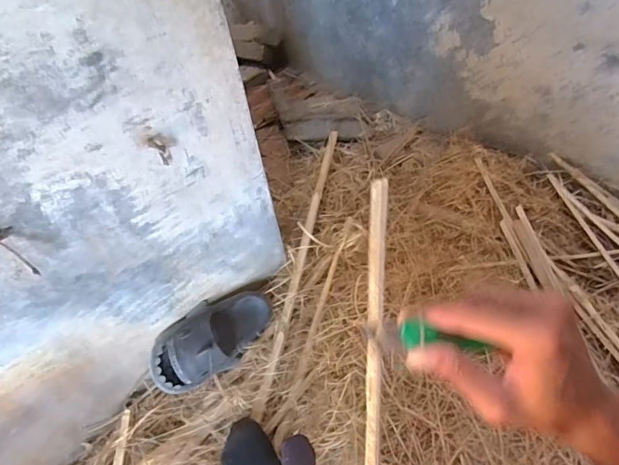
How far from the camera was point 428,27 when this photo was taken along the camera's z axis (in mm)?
1269

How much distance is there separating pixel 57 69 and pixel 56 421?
0.63 meters

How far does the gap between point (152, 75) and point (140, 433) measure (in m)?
0.69

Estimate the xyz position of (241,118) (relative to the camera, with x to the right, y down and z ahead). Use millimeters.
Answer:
(-117, -198, 798)

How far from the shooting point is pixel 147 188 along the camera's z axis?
28.84 inches

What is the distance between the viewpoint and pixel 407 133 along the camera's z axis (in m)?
1.46

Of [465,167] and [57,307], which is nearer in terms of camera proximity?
[57,307]

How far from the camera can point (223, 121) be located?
77.2cm

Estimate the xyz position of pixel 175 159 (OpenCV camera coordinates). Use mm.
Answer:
(-216, -117, 744)

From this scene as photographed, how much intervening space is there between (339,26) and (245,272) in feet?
3.07

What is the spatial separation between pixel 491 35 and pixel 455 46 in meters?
0.12

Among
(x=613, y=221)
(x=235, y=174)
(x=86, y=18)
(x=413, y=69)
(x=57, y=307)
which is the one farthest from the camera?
(x=413, y=69)

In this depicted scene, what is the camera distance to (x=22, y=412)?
30.39 inches

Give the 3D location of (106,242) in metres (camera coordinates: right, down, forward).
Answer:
(-0.332, 0.017, 0.756)

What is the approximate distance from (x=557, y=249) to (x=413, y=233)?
32.9cm

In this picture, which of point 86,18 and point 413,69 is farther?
point 413,69

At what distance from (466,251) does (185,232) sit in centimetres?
64.7

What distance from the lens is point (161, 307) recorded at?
0.91m

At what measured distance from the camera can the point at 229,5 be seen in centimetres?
203.9

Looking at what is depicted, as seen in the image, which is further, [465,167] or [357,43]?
[357,43]

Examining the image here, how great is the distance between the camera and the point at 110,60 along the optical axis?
0.60 m

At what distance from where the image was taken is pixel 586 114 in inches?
41.66

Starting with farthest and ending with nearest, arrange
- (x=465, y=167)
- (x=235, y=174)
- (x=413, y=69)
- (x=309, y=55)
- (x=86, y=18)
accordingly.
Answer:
1. (x=309, y=55)
2. (x=413, y=69)
3. (x=465, y=167)
4. (x=235, y=174)
5. (x=86, y=18)
